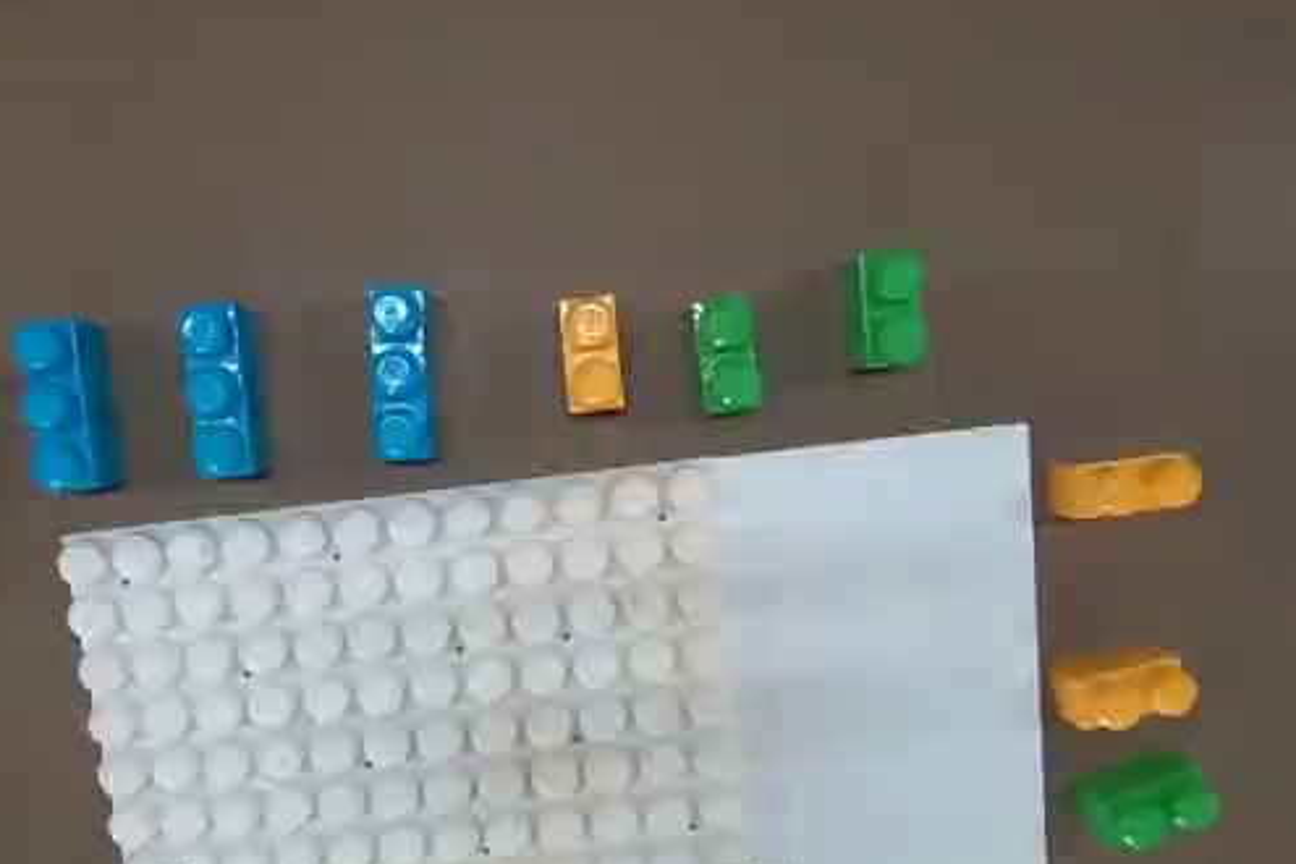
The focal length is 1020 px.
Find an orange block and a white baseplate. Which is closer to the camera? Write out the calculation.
Orange block: pixel (590, 354), depth ≈ 54.7 cm
White baseplate: pixel (873, 666), depth ≈ 60.4 cm
Compare the depths: 54.7 < 60.4
Answer: orange block
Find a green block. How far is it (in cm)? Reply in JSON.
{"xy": [1142, 802], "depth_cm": 58.9}
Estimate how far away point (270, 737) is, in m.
0.593
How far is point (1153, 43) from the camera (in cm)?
56.6
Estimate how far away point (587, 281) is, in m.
0.587
